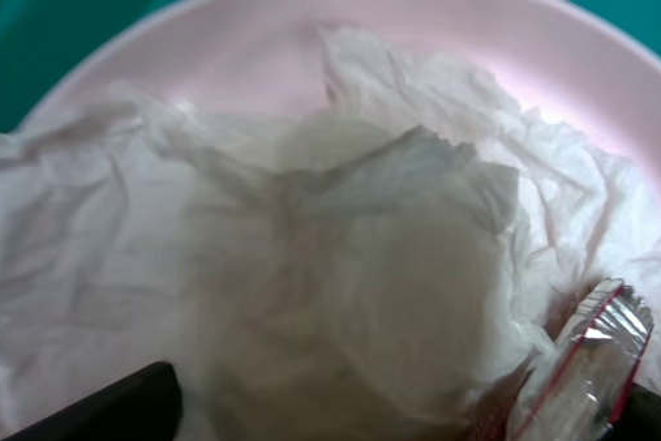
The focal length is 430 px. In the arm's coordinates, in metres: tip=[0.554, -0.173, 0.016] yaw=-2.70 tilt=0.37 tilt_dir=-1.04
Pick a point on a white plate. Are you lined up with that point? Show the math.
White plate: pixel (220, 54)
Spot straight below the gripper: (379, 386)
Offset right in the picture ≈ -0.034 m
Offset up in the picture ≈ 0.073 m
Picture right, in the arm's axes = (cos(yaw), sin(yaw)) = (cos(-2.70), sin(-2.70)) = (-0.904, -0.427)
Picture up, in the arm's axes = (-sin(yaw), cos(yaw)) = (0.427, -0.904)
Move = offset right × picture right + offset up × picture up = -0.034 × (-0.904, -0.427) + 0.073 × (0.427, -0.904) = (0.062, -0.051) m
New position = tip + move = (0.554, -0.173) + (0.062, -0.051) = (0.616, -0.224) m
Length of the move = √(0.062² + (-0.051)²) = 0.080 m
Lined up (within 0.02 m)? 0.080 ≥ 0.02, so no
